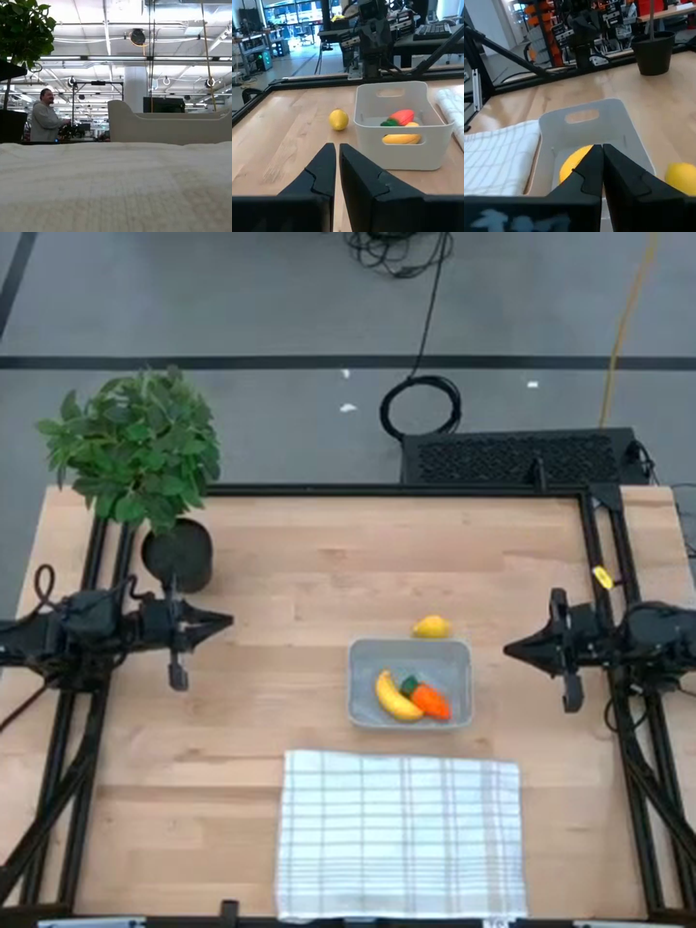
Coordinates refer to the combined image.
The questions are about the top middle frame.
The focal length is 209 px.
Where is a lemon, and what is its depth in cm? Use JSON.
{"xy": [337, 119], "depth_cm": 43.4}
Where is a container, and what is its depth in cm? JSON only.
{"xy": [404, 131], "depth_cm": 28.4}
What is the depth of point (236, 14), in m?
4.538
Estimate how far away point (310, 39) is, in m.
5.022
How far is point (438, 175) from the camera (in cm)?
30.3
